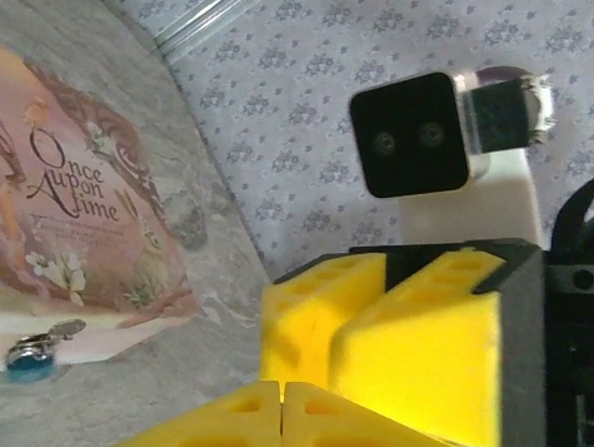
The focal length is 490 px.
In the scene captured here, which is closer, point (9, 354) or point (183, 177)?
point (9, 354)

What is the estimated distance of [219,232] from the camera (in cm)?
68.1

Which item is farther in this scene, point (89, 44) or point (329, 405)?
point (89, 44)

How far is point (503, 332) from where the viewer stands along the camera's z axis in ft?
0.355

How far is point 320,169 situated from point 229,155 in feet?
0.544

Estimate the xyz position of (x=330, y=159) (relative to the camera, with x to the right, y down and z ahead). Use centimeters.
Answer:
(5.4, -10.4, 80.5)

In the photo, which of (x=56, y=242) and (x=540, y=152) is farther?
(x=540, y=152)

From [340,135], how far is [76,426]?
0.601 meters

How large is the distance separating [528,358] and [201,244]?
518 millimetres

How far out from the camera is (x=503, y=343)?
0.355 ft

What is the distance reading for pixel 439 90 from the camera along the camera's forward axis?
162 millimetres

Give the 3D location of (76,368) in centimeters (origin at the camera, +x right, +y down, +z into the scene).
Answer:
(-15.7, 10.3, 33.7)

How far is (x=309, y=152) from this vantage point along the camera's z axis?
81.5cm

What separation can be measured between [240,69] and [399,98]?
0.735 meters

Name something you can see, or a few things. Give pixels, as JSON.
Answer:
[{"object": "padlock", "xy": [30, 358]}]

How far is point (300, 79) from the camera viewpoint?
0.825 metres

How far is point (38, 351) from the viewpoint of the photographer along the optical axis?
0.246 meters

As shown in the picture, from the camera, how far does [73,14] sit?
596 mm
